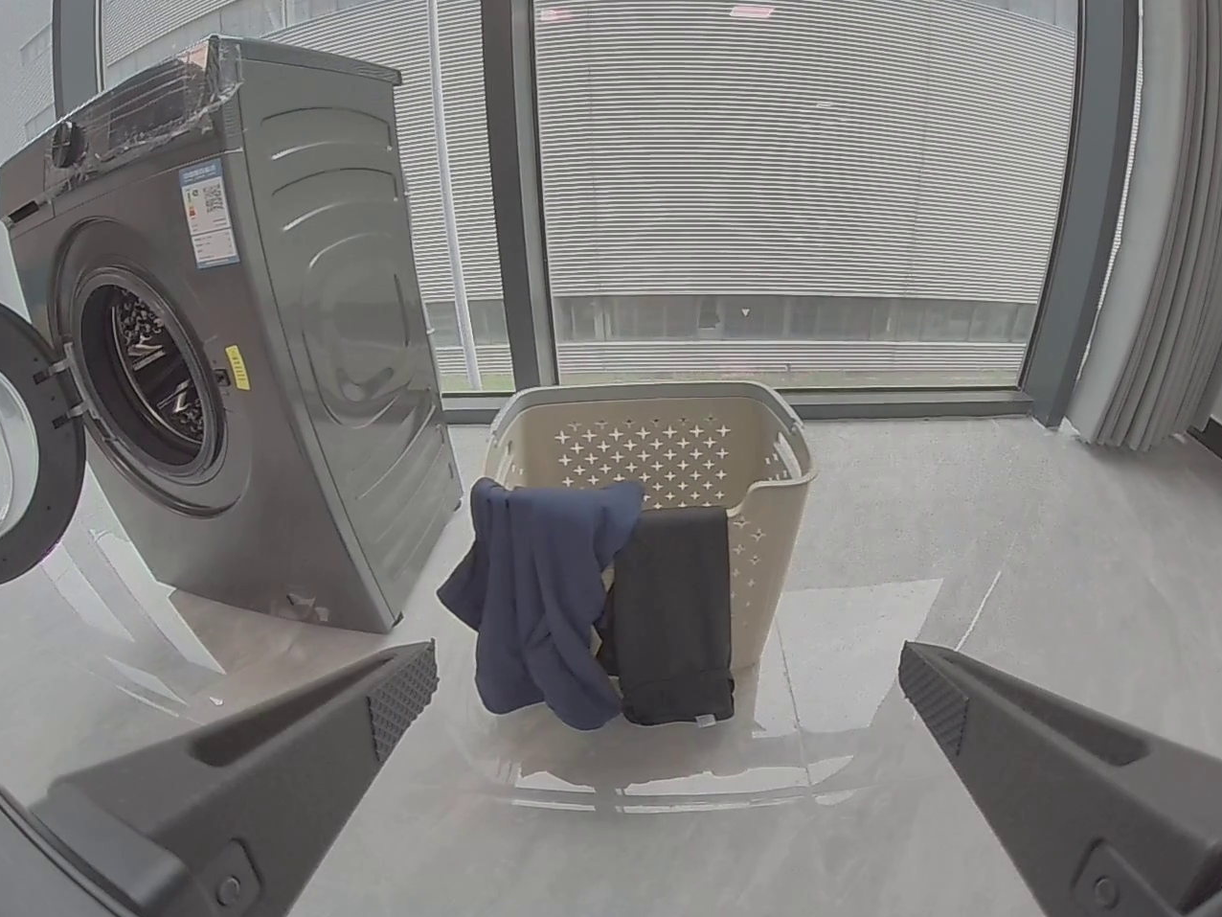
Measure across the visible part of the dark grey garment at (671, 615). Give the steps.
Real span ≈ 14.2 cm
Edge pixels: (602, 618), (730, 614)
Span in pixels = √((730 - 602)² + (618 - 614)²) = 128 px
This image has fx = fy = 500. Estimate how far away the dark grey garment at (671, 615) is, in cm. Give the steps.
Depth = focal length · real span / span in pixels = 500 · 14.2 / 128 = 55.5 cm
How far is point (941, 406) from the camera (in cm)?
133.0
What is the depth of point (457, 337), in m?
1.295
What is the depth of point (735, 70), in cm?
101.9
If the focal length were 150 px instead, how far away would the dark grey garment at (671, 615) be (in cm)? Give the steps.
Depth = focal length · real span / span in pixels = 150 · 14.2 / 128 = 16.6 cm
